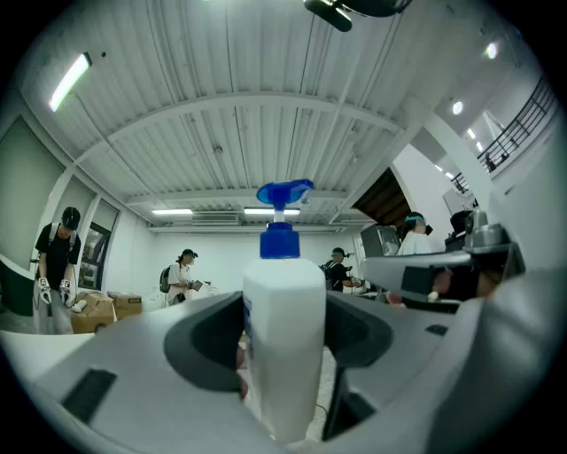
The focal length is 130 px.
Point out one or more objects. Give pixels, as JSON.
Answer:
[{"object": "bottle", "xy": [284, 337]}]

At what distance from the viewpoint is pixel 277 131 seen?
5.046ft

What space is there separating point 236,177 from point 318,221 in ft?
9.200

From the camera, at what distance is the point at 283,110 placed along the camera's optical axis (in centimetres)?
128.5

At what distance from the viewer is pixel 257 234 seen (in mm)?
3913

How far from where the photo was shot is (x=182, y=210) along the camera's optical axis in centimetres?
253.2

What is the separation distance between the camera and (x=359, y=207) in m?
2.962

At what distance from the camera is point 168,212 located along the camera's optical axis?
8.251ft

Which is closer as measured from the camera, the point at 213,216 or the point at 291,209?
the point at 291,209

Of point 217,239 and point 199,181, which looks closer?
point 199,181

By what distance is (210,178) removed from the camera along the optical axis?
2186mm

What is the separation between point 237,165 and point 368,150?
84.69 inches

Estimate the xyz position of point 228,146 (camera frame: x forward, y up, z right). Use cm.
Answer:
(166.7, 115.7, -78.8)

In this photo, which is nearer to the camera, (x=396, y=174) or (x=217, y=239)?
(x=396, y=174)

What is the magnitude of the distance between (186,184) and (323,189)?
282.7 centimetres

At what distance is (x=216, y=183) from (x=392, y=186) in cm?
349.3

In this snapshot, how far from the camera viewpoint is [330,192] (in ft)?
8.838

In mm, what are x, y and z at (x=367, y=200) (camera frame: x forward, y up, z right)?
(2815, 625, 1982)
